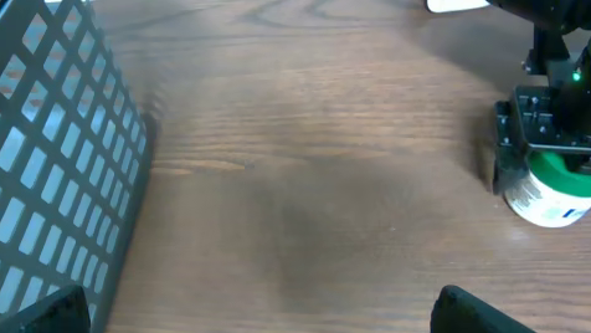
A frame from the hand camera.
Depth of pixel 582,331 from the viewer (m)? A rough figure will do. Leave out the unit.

0.35

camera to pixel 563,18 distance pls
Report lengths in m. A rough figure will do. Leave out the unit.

0.26

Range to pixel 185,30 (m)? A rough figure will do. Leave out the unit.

0.57

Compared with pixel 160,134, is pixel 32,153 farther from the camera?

No.

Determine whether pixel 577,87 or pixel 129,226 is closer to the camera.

pixel 577,87

